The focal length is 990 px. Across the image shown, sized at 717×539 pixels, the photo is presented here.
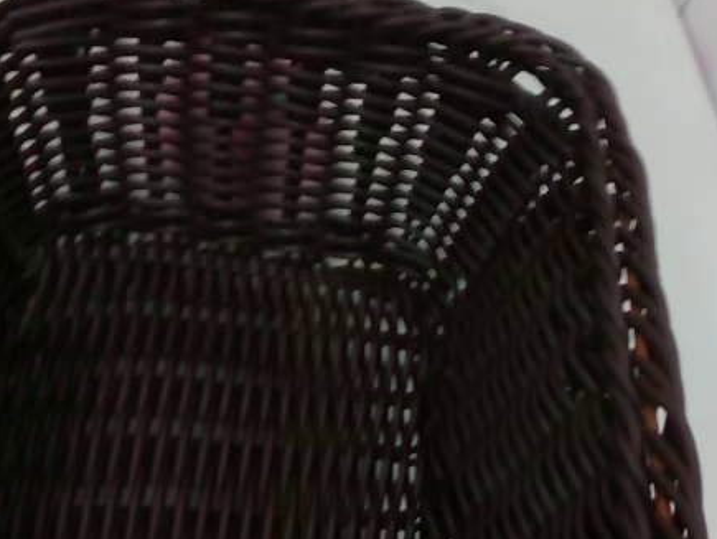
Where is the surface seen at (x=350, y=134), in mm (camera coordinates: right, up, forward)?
(-3, 48, 359)

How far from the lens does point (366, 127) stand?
35.6 centimetres

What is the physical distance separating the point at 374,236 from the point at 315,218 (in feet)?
0.082

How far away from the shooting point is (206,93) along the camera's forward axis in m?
0.340

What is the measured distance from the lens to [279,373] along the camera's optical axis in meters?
0.360

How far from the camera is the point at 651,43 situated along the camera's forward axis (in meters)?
0.622

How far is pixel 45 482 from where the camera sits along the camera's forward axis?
1.024 ft

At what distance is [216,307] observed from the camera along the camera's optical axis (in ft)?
1.222

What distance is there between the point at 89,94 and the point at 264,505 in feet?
0.479

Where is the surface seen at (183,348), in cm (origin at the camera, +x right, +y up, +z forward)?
(-6.2, -2.8, 35.6)

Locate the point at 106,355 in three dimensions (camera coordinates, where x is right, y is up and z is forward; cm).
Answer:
(-8.6, -2.9, 34.6)

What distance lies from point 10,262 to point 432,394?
15.5 centimetres

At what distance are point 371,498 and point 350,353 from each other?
0.061 m

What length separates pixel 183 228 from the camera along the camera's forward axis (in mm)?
384

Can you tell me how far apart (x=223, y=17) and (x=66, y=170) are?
0.081 m

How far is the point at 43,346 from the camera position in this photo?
342 mm

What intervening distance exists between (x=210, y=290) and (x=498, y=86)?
0.428 feet

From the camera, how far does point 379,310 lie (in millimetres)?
393
